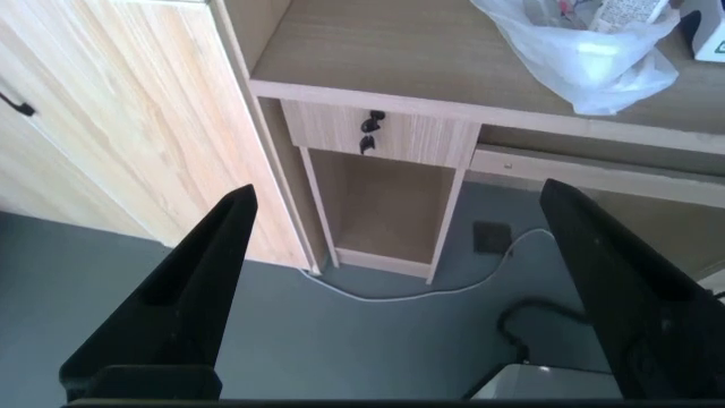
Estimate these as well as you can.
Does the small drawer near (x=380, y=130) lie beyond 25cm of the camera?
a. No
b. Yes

b.

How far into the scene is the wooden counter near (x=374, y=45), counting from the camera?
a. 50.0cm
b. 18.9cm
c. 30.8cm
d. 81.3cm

a.

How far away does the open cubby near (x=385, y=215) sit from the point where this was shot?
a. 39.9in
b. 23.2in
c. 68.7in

a.

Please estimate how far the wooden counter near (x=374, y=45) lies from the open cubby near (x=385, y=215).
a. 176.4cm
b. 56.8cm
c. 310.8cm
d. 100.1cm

b.

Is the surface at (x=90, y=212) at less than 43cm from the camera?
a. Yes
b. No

b.

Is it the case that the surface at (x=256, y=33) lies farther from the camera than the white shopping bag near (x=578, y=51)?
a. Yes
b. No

a.

